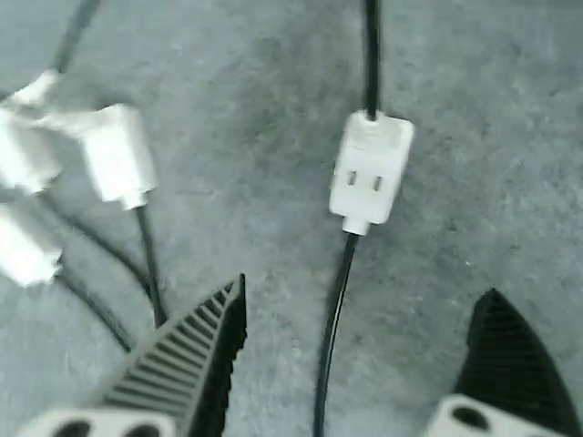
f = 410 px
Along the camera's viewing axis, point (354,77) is 19 cm out.
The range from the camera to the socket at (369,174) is 18 cm.
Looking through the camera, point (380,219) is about 18 cm away.
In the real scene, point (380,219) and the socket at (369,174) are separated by 2 cm, point to point.
